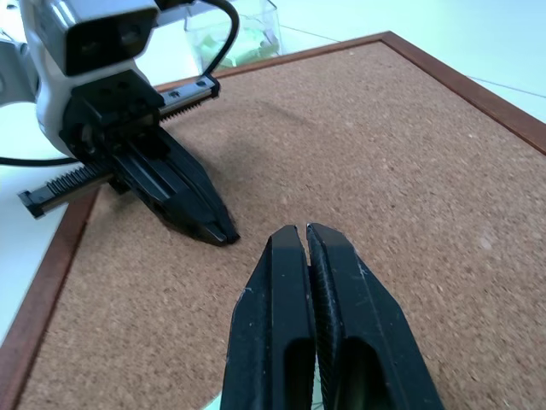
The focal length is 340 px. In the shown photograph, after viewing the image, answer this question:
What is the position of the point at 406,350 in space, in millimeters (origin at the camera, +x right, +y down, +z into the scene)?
(24, 25, 58)

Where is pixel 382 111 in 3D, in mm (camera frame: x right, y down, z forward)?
(81, -66, 235)

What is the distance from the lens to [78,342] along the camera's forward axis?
141 millimetres

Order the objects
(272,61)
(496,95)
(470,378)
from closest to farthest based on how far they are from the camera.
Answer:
(470,378), (496,95), (272,61)

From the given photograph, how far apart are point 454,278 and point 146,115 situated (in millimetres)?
159

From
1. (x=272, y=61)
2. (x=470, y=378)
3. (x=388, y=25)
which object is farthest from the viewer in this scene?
(x=388, y=25)

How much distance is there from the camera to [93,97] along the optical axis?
0.161 m

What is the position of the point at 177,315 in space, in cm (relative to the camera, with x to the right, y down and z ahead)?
(-3.8, 4.7, 14.3)

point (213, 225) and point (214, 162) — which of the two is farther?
point (214, 162)

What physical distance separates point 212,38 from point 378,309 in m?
0.339

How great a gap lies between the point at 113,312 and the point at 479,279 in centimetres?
15.4

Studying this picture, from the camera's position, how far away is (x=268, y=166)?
0.210 m

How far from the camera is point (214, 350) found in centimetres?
12.9

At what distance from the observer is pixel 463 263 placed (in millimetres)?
137

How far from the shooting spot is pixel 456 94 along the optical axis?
23.7cm

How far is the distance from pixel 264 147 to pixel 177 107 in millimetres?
65

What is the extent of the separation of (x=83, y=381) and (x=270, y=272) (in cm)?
10.6

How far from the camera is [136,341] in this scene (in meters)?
0.137

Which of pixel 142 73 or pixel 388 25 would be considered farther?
pixel 388 25

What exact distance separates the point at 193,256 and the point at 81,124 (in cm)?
8.8

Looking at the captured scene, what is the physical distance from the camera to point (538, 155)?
17.6 cm

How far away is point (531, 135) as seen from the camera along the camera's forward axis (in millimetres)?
186

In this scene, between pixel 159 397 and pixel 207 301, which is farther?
pixel 207 301
